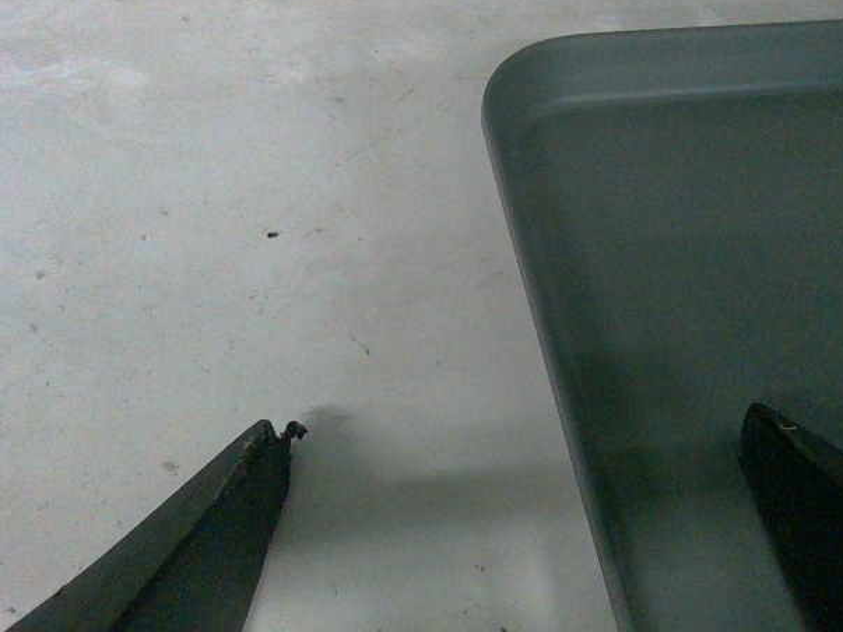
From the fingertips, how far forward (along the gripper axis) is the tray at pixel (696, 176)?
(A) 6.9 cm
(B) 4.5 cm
(A)
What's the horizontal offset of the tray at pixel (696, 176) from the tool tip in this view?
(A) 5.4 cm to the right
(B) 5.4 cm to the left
(A)
